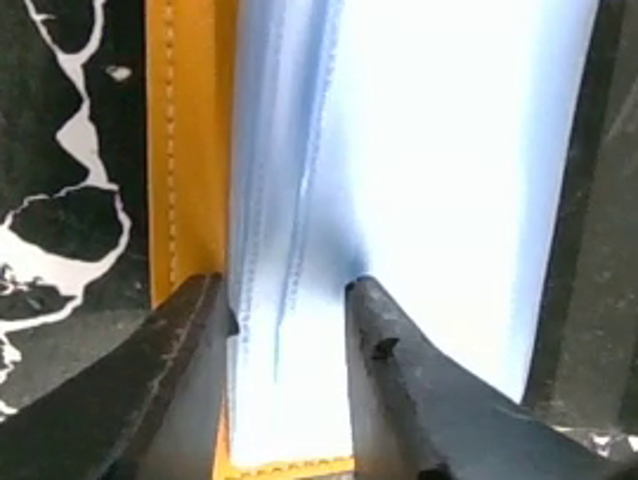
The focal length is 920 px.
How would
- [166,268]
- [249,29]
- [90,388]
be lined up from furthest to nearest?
[166,268], [249,29], [90,388]

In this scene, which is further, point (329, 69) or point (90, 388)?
point (329, 69)

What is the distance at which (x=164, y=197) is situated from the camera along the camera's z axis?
139mm

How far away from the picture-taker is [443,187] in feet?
0.481

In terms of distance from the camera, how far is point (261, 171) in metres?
0.135

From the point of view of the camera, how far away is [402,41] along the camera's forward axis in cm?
13.1

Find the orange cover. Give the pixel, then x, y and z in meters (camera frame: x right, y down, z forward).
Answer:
(190,72), at (-0.018, -0.024, 0.130)

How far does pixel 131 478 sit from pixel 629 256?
0.113 m

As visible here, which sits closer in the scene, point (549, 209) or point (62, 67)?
point (62, 67)

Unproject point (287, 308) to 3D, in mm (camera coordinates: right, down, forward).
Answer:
(-5, 11, 149)

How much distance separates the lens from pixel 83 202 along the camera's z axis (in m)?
0.140

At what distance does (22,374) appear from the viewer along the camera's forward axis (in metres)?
0.151

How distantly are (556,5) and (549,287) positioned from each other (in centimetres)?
5.1

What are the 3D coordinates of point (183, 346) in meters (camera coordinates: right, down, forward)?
(-0.016, 0.012, 0.110)

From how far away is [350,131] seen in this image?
136 mm

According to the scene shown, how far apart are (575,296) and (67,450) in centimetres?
10.9

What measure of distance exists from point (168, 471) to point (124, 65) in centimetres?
6.5

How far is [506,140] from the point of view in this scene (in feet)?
0.479
